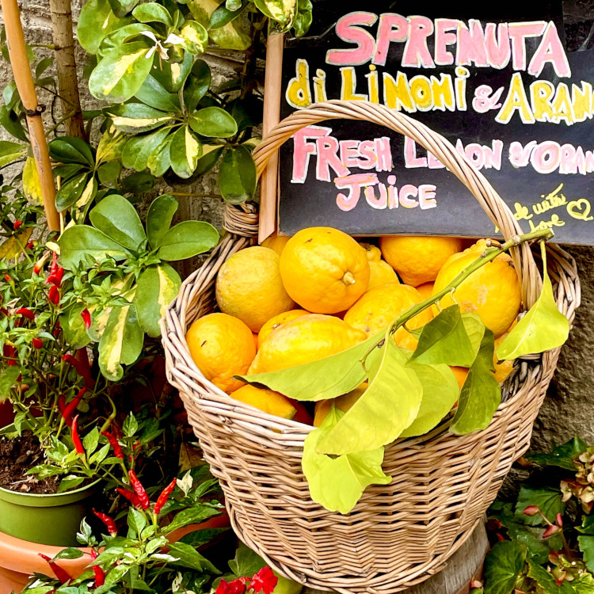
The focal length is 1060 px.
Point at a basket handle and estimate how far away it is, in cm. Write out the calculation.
Position in the image: (426, 142)
Endpoints: (307, 107), (540, 278)
Apparent size = sqrt((540 - 307)^2 + (278 - 107)^2) = 289 px
True size: about 29.6 cm
Depth = focal length * true size / apparent size = 1060 * 29.6 / 289 = 108.6 cm
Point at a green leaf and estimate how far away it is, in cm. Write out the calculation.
Position in the image: (320, 374)
Endpoints: (239, 378), (371, 361)
Apparent size = sqrt((371 - 239)^2 + (378 - 361)^2) = 133 px
True size: about 12.4 cm
Depth = focal length * true size / apparent size = 1060 * 12.4 / 133 = 98.8 cm
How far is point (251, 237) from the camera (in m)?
1.316
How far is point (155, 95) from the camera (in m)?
1.228
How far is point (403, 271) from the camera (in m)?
1.270
